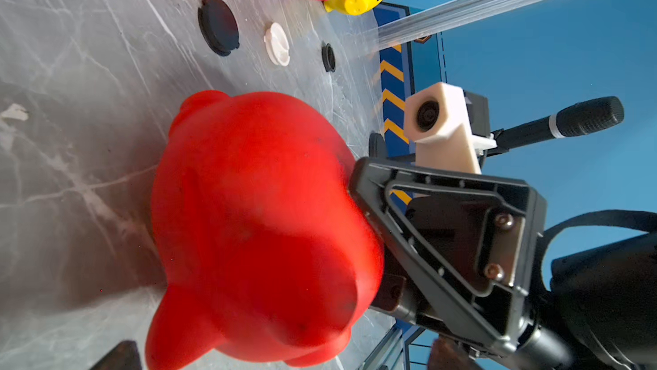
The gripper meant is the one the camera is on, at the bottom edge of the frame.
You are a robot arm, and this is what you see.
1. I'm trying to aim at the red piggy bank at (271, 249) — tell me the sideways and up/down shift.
6 millimeters to the left, 23 millimeters up
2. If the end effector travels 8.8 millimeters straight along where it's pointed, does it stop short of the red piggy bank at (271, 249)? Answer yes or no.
yes
